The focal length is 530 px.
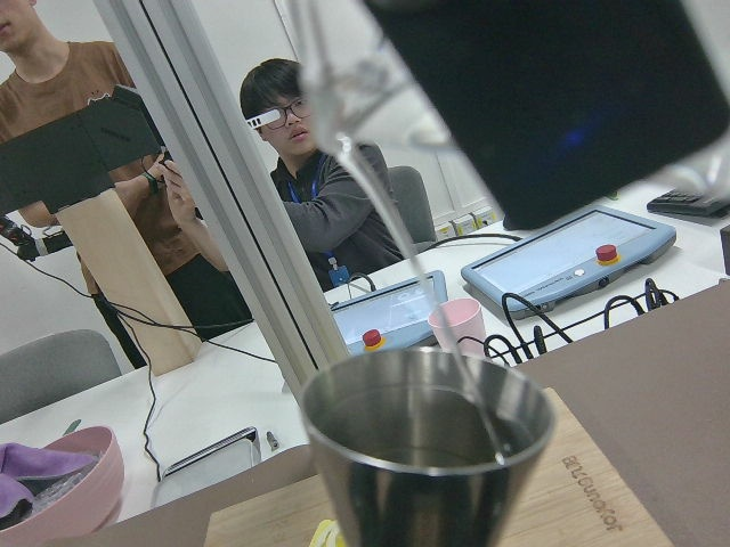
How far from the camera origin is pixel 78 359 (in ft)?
4.108

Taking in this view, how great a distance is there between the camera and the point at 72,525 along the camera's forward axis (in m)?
0.664

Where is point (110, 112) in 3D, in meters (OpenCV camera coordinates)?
(-0.467, -0.301, 0.968)

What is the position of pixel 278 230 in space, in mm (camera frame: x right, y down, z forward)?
(-72, -38, 442)

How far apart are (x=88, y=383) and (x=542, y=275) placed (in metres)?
1.061

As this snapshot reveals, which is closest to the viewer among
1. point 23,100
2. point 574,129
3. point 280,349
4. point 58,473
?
point 574,129

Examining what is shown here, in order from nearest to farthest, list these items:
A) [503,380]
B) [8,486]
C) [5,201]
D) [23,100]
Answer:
[503,380] < [8,486] < [5,201] < [23,100]

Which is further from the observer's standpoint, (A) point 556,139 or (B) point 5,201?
(B) point 5,201

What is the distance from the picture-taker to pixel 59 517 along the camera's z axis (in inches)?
25.52

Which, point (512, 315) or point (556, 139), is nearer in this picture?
point (556, 139)

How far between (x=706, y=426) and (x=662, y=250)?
1.579 feet

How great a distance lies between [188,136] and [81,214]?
2.434 feet

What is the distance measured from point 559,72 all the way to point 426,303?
0.810m

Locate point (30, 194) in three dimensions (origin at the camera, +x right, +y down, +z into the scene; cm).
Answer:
(-63.4, -15.6, 100.0)

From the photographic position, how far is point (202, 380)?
1050 millimetres

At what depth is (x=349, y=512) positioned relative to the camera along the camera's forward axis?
0.199 meters

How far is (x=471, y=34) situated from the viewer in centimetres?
10.3

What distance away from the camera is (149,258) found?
113.1cm

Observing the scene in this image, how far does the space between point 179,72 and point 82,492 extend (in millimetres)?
551

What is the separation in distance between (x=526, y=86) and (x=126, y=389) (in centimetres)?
121.8

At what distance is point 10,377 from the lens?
1.275m

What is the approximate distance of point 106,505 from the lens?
0.710 meters

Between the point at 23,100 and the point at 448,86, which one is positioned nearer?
the point at 448,86
